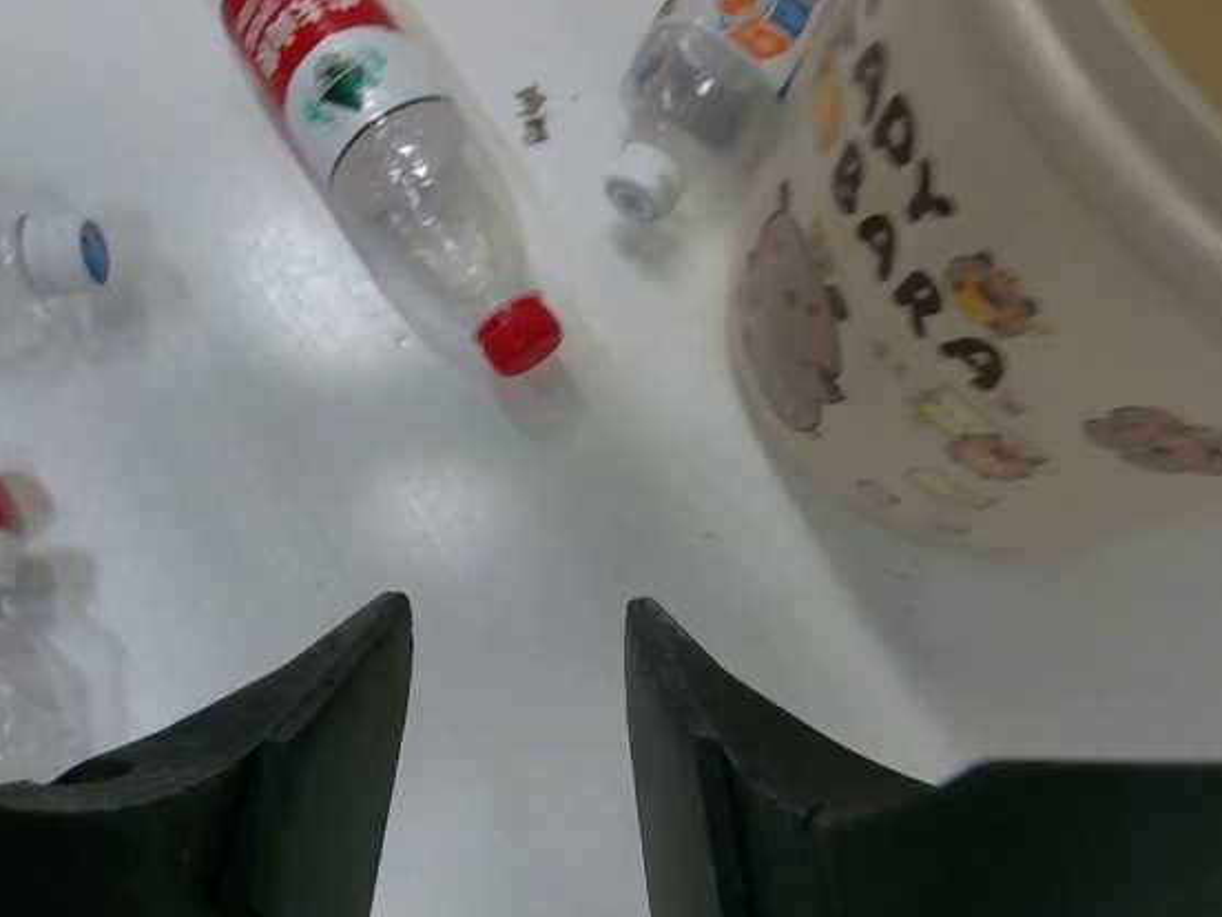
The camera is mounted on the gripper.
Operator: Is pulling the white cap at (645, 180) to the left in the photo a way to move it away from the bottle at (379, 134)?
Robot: no
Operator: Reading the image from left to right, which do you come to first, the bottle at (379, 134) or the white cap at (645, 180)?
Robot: the bottle
